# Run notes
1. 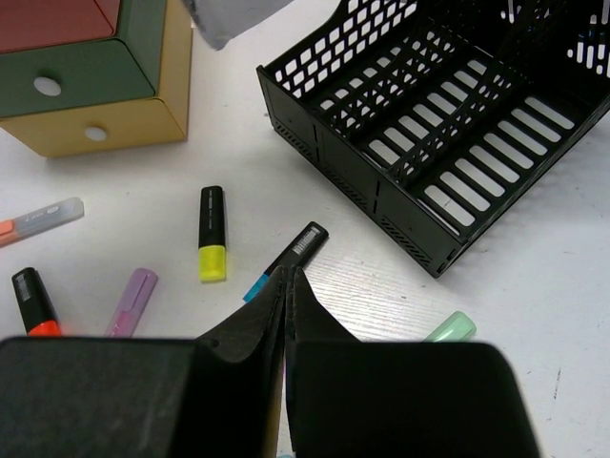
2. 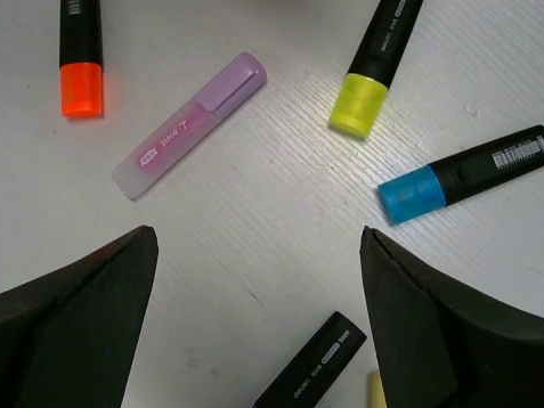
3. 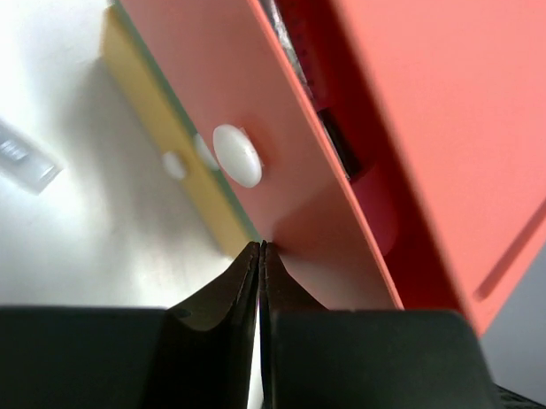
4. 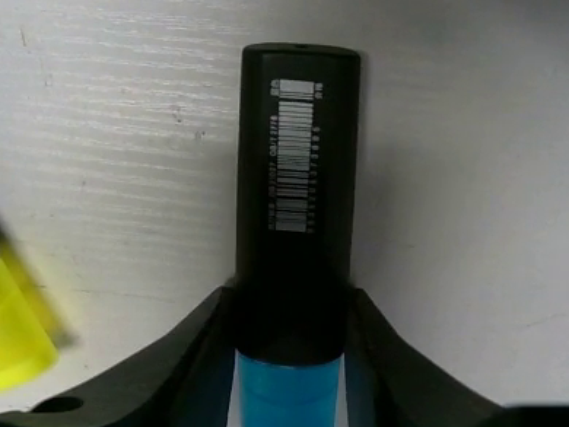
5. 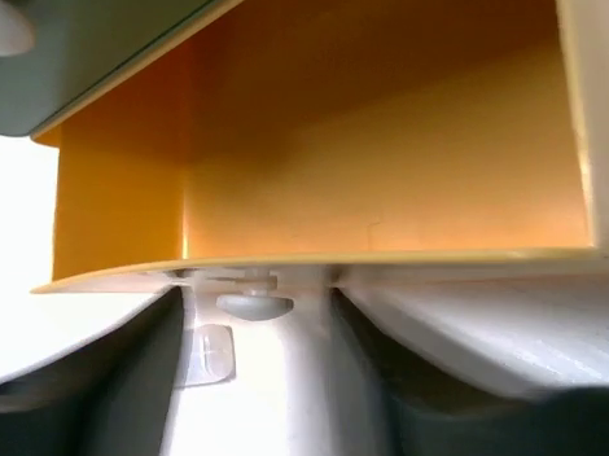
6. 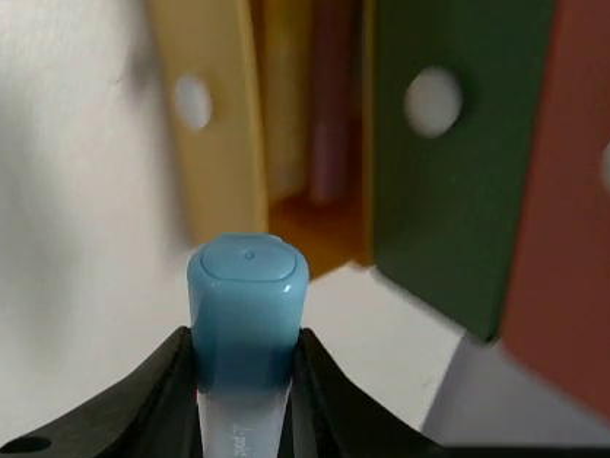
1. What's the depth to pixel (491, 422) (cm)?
From the viewpoint of this photo, pixel (491, 422) is 52.0 cm away.
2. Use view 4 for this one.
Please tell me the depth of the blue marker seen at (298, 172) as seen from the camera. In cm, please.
Along the camera's viewing axis, the blue marker seen at (298, 172) is 12.0 cm out.
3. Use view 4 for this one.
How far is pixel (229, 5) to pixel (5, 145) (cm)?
distance from pixel (229, 5) to pixel (5, 145) is roughly 6.1 cm
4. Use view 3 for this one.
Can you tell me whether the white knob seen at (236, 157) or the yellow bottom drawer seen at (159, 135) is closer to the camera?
Looking at the white knob seen at (236, 157) and the yellow bottom drawer seen at (159, 135), the camera sits closer to the white knob.
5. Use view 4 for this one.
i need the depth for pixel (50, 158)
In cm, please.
The camera depth at pixel (50, 158) is 13.5 cm.
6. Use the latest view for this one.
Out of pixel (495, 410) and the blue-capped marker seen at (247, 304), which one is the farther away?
From the camera's viewpoint, the farther of pixel (495, 410) and the blue-capped marker seen at (247, 304) is pixel (495, 410).
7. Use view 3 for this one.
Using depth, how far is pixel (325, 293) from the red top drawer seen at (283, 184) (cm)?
Measured in 3D, the distance from pixel (325, 293) to the red top drawer seen at (283, 184) is 5.0 cm.
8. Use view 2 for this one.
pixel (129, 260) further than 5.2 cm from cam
Yes
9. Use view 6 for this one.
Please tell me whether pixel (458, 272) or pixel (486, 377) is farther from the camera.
Ranking pixel (458, 272) and pixel (486, 377) by depth, the farther comes out as pixel (486, 377).
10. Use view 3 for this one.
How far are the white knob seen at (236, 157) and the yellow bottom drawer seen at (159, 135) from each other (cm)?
Taking depth into account, the white knob seen at (236, 157) and the yellow bottom drawer seen at (159, 135) are 16.5 cm apart.
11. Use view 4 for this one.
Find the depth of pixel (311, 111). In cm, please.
Pixel (311, 111) sits 11.6 cm from the camera.
